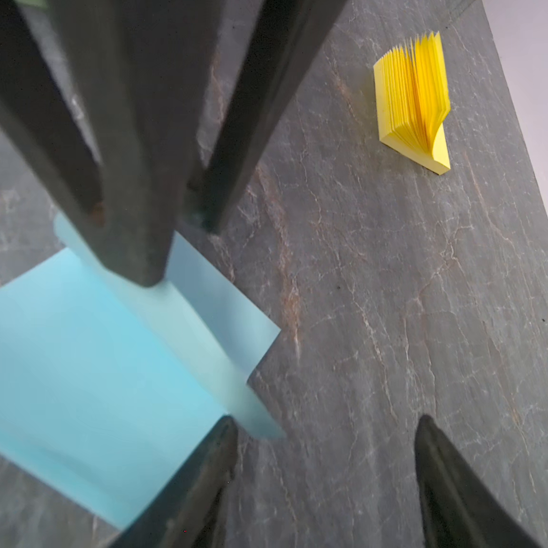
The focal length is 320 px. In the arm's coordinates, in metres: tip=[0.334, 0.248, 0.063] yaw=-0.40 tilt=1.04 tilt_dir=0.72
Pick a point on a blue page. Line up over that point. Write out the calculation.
Blue page: pixel (42, 368)
Going straight down, the gripper lands at: (250, 428)
Error right in the image ≈ -0.073 m
Error up in the image ≈ 0.017 m
Image right, in the arm's axes = (cos(yaw), sin(yaw)) = (cos(-0.40), sin(-0.40)) = (0.921, -0.389)
Image up, in the arm's axes = (-sin(yaw), cos(yaw)) = (0.389, 0.921)
Move = error right × image right + error up × image up = -0.073 × (0.921, -0.389) + 0.017 × (0.389, 0.921) = (-0.061, 0.044) m
New position = tip + move = (0.334, 0.248) + (-0.061, 0.044) = (0.273, 0.292) m
Distance to move = √((-0.061)² + 0.044²) = 0.075 m
Already lined up (within 0.02 m)? 0.075 ≥ 0.02, so no
